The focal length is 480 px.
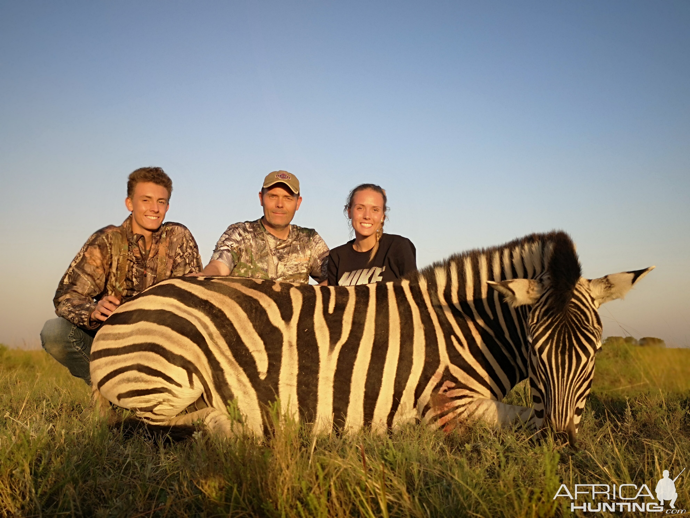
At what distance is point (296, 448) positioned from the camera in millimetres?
2730

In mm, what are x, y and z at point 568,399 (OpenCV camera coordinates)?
(1481, 931, 3203)

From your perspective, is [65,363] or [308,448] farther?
[65,363]

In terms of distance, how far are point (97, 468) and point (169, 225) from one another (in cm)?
358

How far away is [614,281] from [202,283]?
3219 millimetres

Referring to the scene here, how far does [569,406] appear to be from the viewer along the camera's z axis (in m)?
3.22

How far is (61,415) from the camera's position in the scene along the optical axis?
14.5 ft

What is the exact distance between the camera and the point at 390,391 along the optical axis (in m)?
3.83

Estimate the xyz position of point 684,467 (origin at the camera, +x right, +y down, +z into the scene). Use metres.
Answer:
(1.97, 1.21, 2.81)

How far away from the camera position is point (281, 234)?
688 centimetres

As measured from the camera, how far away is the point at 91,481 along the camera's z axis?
268 cm

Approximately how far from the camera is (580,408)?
3.43m

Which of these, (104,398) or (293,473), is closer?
(293,473)

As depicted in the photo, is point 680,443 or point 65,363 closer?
point 680,443

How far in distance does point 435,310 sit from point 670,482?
1.97 meters

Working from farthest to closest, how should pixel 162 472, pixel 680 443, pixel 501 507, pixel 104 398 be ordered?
pixel 104 398 → pixel 680 443 → pixel 162 472 → pixel 501 507

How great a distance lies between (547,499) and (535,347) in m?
1.32

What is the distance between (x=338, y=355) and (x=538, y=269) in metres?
1.74

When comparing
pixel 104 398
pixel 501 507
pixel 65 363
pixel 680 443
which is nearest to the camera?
pixel 501 507

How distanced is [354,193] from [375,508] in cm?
489

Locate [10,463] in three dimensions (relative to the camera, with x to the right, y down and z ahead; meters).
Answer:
(-1.87, 1.14, 2.70)

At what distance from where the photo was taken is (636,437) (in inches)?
152

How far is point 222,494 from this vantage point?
232cm
